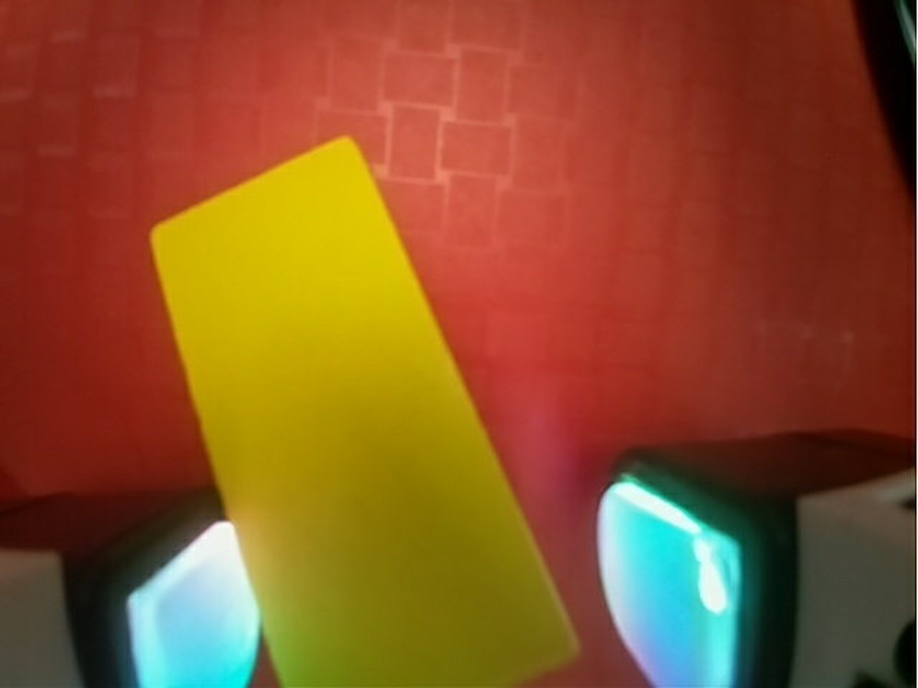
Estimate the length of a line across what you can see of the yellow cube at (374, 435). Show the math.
Real size ≈ 3.9 cm
Edges: (224, 502), (467, 394)
Size in the image = √((467 − 224)² + (502 − 394)²) = 266 px
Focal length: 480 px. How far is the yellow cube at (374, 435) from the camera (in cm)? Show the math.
Distance from the camera = focal length × real size / size in the image = 480 × 3.9 / 266 = 7.0 cm
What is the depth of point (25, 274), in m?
0.072
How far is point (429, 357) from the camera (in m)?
0.068
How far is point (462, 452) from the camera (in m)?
0.068
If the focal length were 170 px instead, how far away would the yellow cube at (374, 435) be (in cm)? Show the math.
Distance from the camera = focal length × real size / size in the image = 170 × 3.9 / 266 = 2.5 cm
